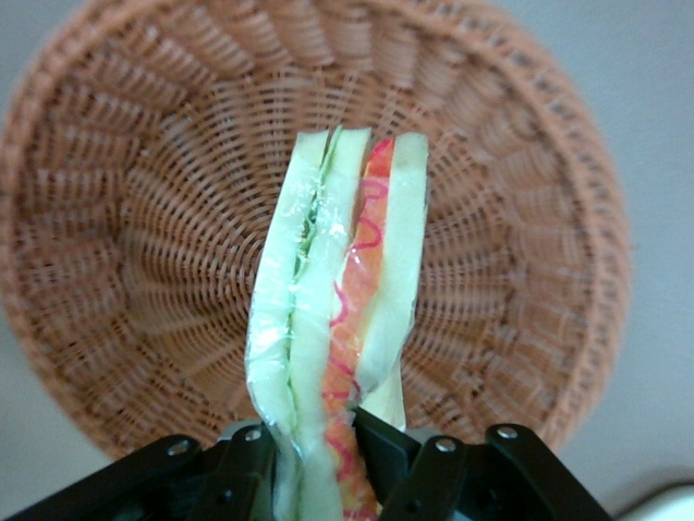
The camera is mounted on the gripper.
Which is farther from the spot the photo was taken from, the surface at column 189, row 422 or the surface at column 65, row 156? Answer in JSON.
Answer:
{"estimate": "surface at column 189, row 422"}
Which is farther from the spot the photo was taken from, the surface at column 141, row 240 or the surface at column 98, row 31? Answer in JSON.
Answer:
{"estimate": "surface at column 141, row 240"}
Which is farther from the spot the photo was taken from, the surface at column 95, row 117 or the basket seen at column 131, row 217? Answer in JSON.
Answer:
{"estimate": "basket seen at column 131, row 217"}
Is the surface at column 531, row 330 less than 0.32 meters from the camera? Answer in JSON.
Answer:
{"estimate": true}
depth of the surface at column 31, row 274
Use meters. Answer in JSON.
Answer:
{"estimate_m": 0.21}
